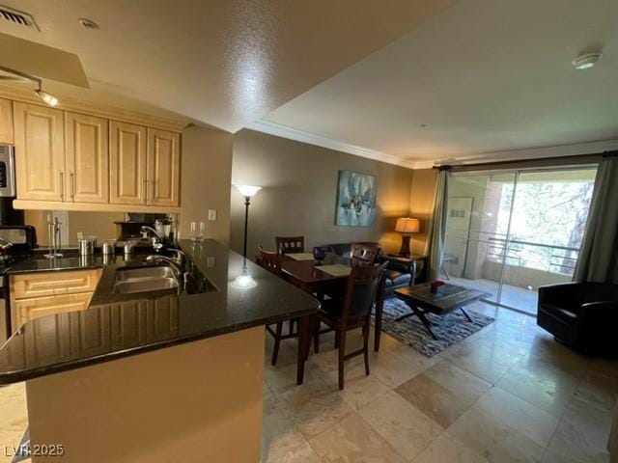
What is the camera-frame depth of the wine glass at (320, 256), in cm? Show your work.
Edge pixels: (319, 246), (319, 264)
Actual size across the line of sight ≈ 21.1 cm
Apparent size = 264 − 246 = 18 px
Focal length ≈ 260 px
Depth = focal length × actual size ÷ apparent size = 260 × 21.1 ÷ 18 = 304.8 cm
